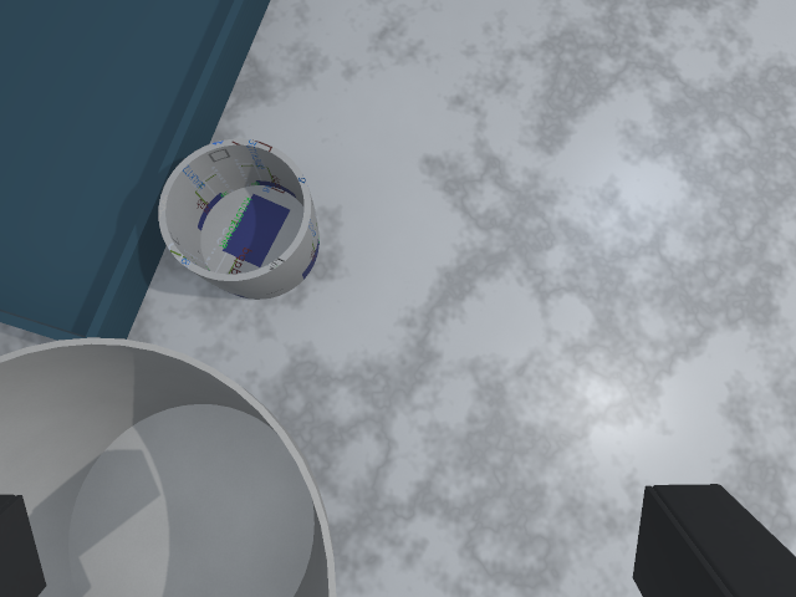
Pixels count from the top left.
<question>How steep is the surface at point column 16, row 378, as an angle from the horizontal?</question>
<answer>82°</answer>
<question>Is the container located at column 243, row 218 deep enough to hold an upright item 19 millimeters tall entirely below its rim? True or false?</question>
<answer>true</answer>
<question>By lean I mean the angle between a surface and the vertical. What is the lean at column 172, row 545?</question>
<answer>90°</answer>
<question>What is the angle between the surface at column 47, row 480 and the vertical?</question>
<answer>11°</answer>
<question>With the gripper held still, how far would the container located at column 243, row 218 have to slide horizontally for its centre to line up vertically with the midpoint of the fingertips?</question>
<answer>118 millimeters</answer>
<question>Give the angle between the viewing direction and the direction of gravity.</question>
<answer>12°</answer>
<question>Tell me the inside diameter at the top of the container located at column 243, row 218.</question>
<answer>59 millimeters</answer>
